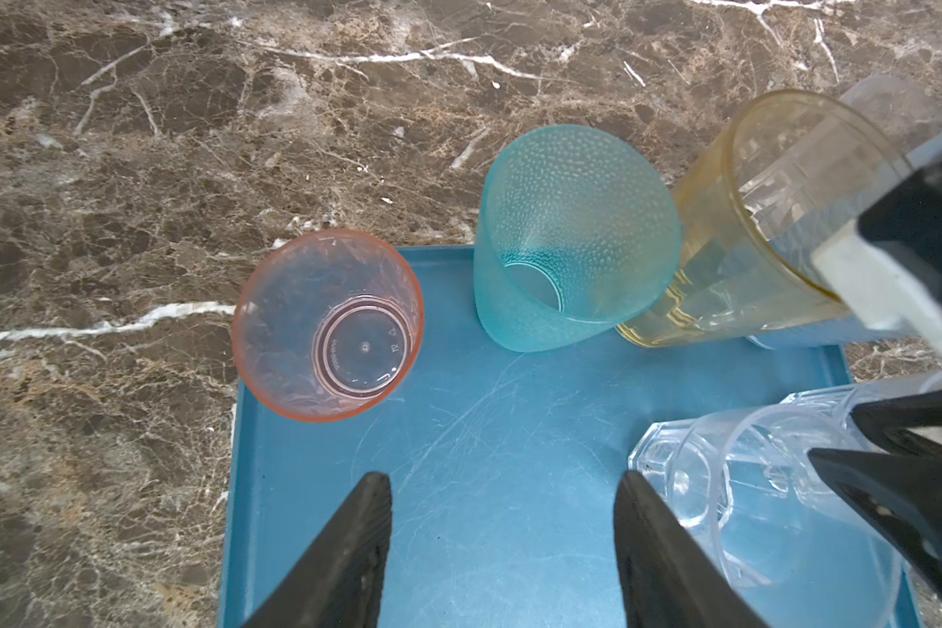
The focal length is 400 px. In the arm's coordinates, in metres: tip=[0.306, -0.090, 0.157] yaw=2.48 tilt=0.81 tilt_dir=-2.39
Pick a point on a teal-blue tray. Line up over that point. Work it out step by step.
Teal-blue tray: pixel (491, 419)
Spot straight below the gripper: (454, 453)
Error right in the picture ≈ 0.021 m
Error up in the picture ≈ 0.017 m
Picture right, in the arm's axes = (cos(yaw), sin(yaw)) = (cos(2.48), sin(2.48)) = (-0.789, 0.614)
Picture up, in the arm's axes = (-sin(yaw), cos(yaw)) = (-0.614, -0.789)
Move = error right · picture right + error up · picture up = 0.021 · (-0.789, 0.614) + 0.017 · (-0.614, -0.789) = (-0.027, -0.001) m
New position = tip + move = (0.306, -0.090) + (-0.027, -0.001) = (0.279, -0.091) m
Distance to move = √((-0.027)² + (-0.001)²) = 0.027 m
Already lined up (within 0.02 m)? 0.027 ≥ 0.02, so no
